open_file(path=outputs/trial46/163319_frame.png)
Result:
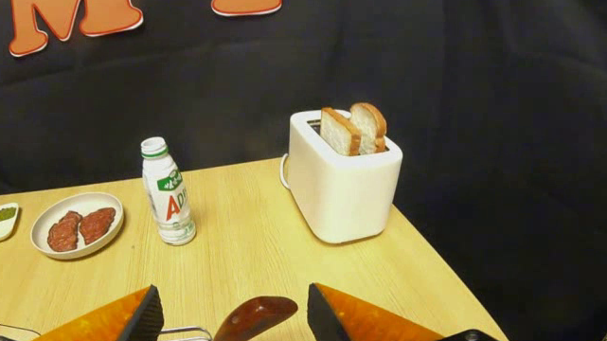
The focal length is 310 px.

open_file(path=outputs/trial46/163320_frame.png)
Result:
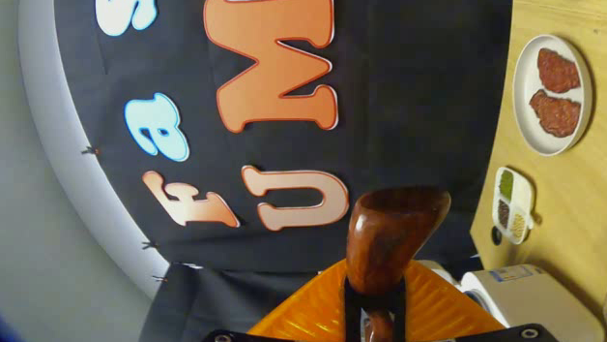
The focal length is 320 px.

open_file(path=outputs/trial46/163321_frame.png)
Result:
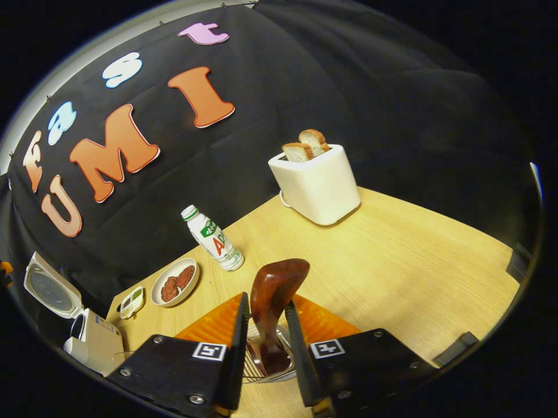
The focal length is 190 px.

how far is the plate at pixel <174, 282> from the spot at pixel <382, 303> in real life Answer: 53.3 centimetres
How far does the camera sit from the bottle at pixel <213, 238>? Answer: 36.5 centimetres
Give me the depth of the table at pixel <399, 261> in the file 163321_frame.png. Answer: 23.0 centimetres
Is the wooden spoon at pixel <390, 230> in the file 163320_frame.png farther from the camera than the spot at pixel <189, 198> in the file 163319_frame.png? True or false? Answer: False
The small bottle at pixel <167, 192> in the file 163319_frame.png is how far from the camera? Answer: 39.2 centimetres
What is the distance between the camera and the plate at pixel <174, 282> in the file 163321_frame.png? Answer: 45.1 centimetres
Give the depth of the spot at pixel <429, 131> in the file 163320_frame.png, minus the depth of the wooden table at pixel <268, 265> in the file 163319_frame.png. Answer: 29.2 centimetres
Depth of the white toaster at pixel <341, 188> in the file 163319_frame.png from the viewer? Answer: 39.2 centimetres
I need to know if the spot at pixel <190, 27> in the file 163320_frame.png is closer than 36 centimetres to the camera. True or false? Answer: False
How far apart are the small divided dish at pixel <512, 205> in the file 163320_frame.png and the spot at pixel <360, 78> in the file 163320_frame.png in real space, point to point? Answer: 46.2 centimetres
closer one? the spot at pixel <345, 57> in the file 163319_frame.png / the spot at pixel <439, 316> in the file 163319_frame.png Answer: The spot at pixel <439, 316> in the file 163319_frame.png
